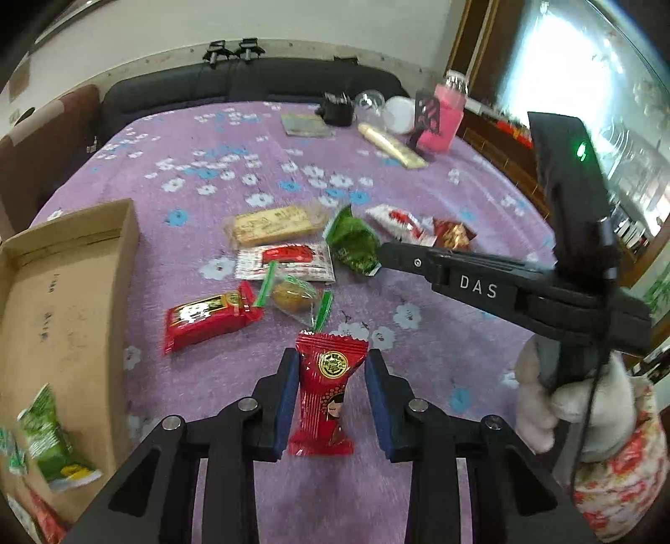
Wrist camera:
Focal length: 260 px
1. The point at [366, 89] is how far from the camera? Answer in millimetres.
about 1142 millimetres
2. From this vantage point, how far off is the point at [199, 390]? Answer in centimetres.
about 12.8 centimetres
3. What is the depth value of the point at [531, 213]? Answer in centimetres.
about 35.1 centimetres
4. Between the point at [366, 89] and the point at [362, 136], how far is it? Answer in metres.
about 1.126 metres
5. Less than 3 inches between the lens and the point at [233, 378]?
no
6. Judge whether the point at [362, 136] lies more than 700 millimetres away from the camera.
no
